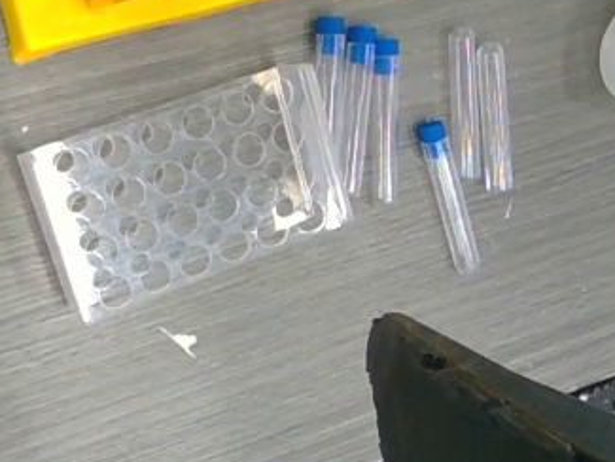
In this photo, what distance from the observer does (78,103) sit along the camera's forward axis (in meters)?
0.353

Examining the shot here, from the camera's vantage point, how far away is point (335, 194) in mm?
402

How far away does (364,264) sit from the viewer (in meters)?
0.434

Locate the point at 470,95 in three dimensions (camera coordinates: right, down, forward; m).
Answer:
(0.081, -0.070, 0.445)

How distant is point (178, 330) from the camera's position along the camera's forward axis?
1.291 feet

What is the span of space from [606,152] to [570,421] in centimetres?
42.1

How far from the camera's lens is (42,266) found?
0.357 meters

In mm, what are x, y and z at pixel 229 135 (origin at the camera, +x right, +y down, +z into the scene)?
(-37, -44, 381)

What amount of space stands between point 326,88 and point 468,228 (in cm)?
11.2

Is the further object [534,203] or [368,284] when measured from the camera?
[534,203]

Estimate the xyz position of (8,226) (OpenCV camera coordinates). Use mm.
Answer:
(-132, -2, 347)

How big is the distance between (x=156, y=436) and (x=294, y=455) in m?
0.077

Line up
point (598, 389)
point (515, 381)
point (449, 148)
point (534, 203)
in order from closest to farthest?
point (515, 381) → point (449, 148) → point (534, 203) → point (598, 389)

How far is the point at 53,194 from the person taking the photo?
0.347m

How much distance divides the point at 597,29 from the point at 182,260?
262 mm

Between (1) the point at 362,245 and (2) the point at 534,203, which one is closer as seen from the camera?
(1) the point at 362,245

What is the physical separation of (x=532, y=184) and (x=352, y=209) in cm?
10.9

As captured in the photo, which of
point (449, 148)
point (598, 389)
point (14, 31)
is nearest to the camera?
point (14, 31)

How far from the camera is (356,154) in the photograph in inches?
16.32

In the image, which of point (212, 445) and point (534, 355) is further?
point (534, 355)

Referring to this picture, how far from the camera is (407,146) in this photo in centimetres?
43.4

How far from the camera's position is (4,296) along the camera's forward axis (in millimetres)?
351

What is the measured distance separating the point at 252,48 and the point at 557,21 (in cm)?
17.3
